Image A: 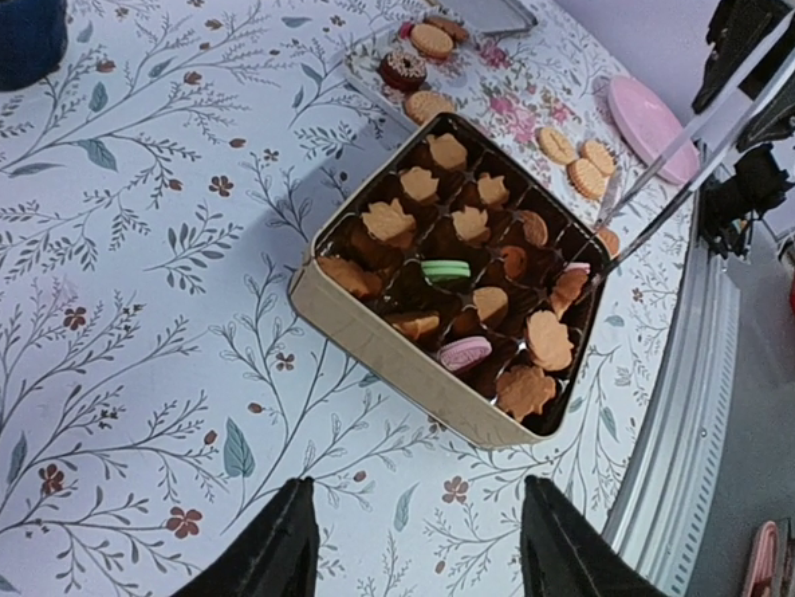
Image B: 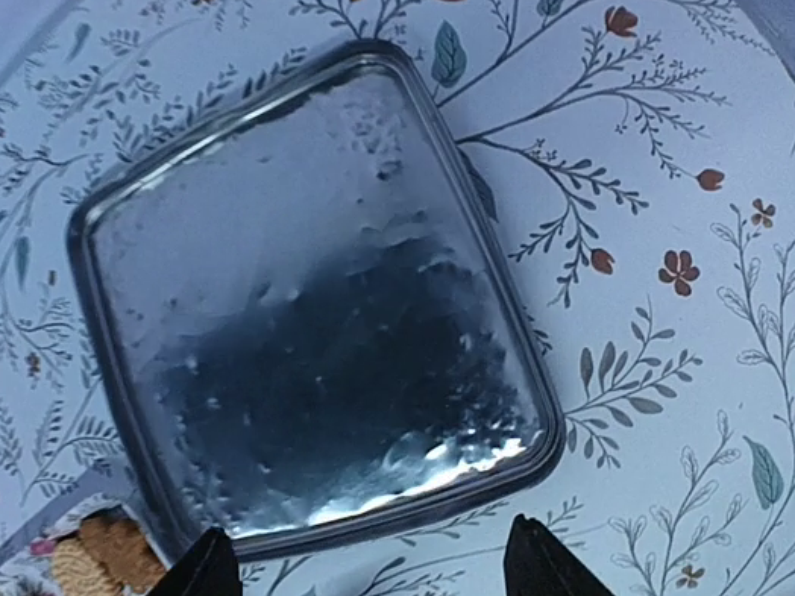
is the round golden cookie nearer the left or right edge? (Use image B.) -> left
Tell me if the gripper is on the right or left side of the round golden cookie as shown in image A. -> left
